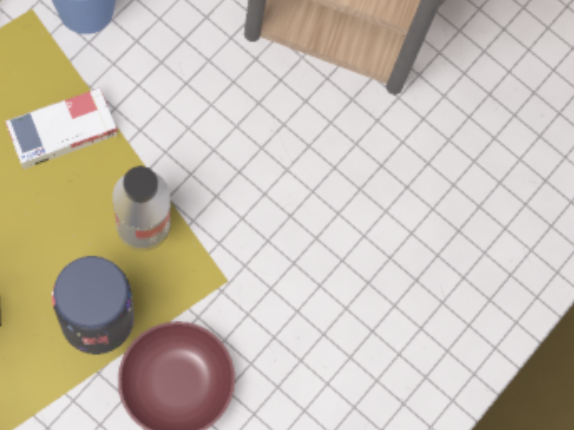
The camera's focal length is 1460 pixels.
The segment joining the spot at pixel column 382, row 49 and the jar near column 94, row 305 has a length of 0.41 m.
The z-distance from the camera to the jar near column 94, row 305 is 1.27 m.
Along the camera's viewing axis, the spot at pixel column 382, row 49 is 1.47 m out.
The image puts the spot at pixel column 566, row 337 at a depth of 2.20 m.
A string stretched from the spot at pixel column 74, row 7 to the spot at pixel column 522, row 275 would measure 0.51 m.
